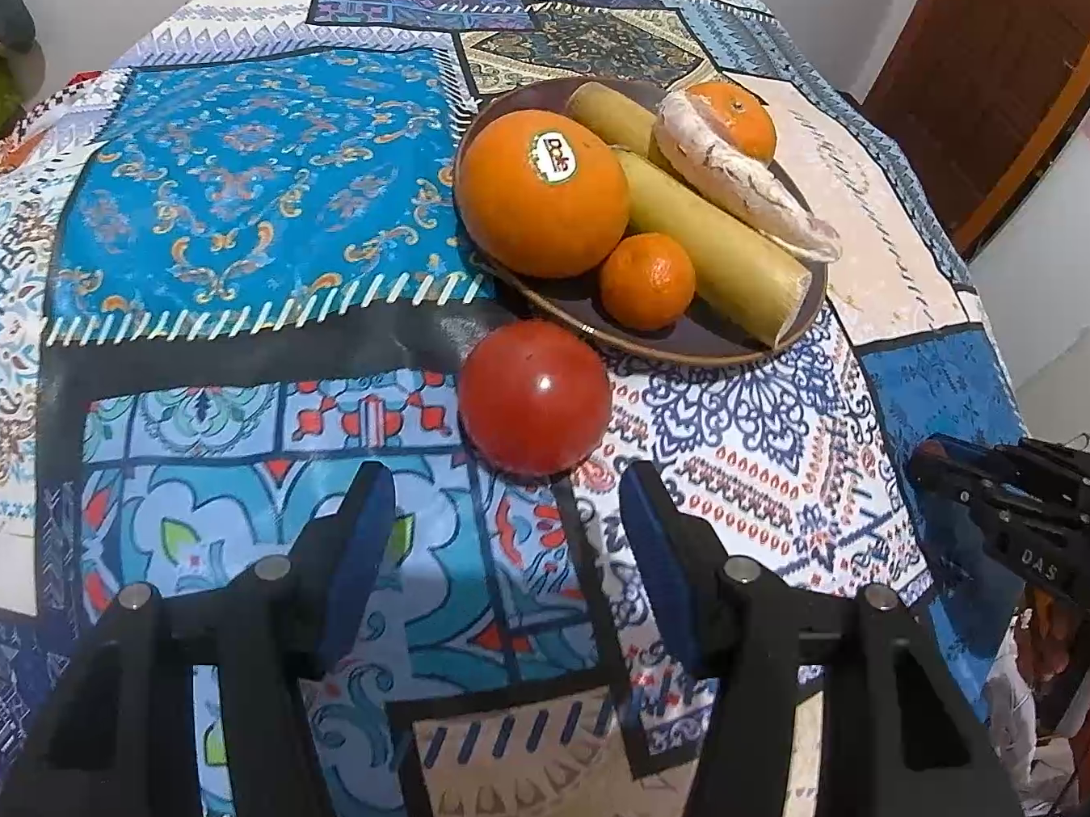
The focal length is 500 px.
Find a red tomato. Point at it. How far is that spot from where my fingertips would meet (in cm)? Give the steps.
Where the fingertips would meet: at (509, 475), depth ≈ 13.1 cm
Red tomato: at (532, 388), depth ≈ 14.3 cm
Forward = object depth − fingertip depth = 14.3 − 13.1 = 1.2 cm
Right of the fingertips ≈ 0.7 cm
Down from the fingertips ≈ -2.3 cm
Total distance = √(forward² + right² + down²) = √(1.2² + 0.7² + (-2.3)²) = 2.7 cm
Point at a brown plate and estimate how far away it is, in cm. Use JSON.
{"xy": [703, 337], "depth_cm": 19.5}
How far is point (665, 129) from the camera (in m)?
0.19
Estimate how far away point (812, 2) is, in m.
1.23
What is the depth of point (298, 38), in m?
0.31
